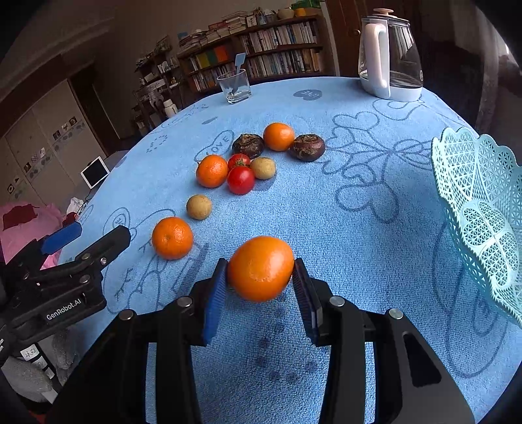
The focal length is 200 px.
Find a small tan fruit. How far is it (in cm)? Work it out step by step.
Position in the image: (198, 205)
Endpoints: (199, 194), (199, 219)
Apparent size = 219 - 194 = 25 px
Real size ~ 2.5 cm
Depth = focal length * real size / apparent size = 200 * 2.5 / 25 = 20.0 cm
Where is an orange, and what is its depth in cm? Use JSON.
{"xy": [261, 264], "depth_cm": 10.1}
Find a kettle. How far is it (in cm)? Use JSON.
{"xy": [395, 75], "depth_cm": 25.8}
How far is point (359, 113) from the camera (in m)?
0.257
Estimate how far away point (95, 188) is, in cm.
120.1
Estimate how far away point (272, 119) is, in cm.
30.3
